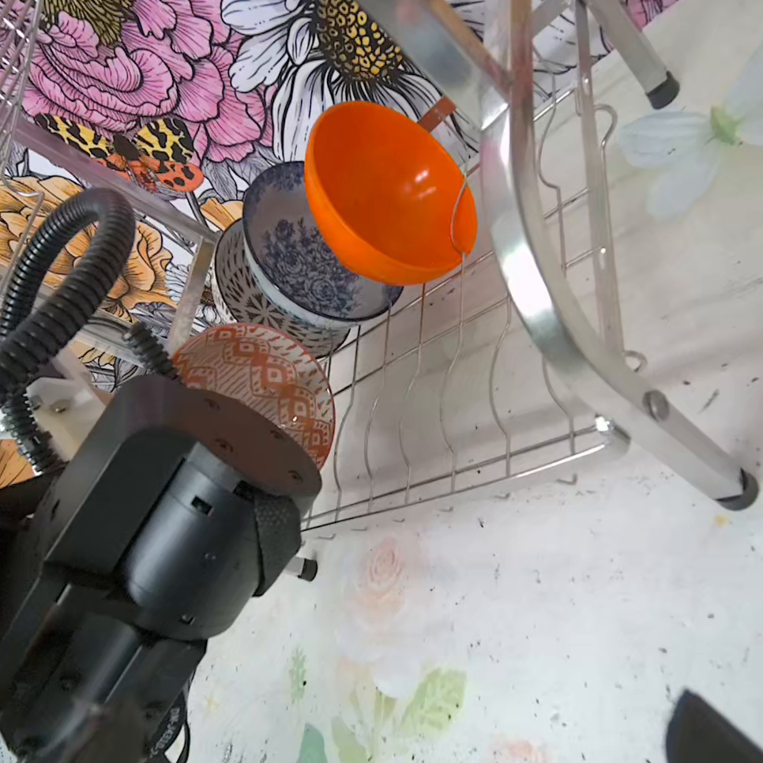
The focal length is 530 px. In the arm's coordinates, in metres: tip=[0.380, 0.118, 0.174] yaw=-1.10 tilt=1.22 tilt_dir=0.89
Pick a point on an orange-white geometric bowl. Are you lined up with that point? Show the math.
Orange-white geometric bowl: at (245, 362)
Where the gripper would land, going straight down: (739, 748)
Gap right in the picture ≈ -0.211 m
Gap up in the picture ≈ 0.224 m
Picture right, in the arm's axes = (cos(yaw), sin(yaw)) = (cos(-1.10), sin(-1.10)) = (0.454, -0.891)
Picture up, in the arm's axes = (-sin(yaw), cos(yaw)) = (0.891, 0.454)
Move = gap right × picture right + gap up × picture up = -0.211 × (0.454, -0.891) + 0.224 × (0.891, 0.454) = (0.104, 0.290) m
Target = tip + move = (0.380, 0.118) + (0.104, 0.290) = (0.484, 0.408) m
Length of the move = √(0.104² + 0.290²) = 0.308 m
Lined up (within 0.02 m)? 0.308 ≥ 0.02, so no
